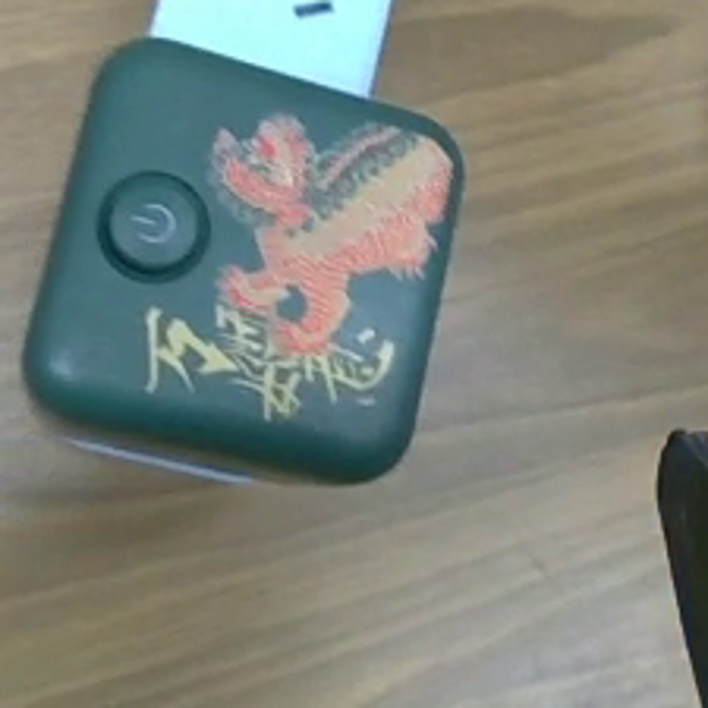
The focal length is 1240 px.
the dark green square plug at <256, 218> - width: 5.5 centimeters
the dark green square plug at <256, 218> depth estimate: 17.4 centimeters
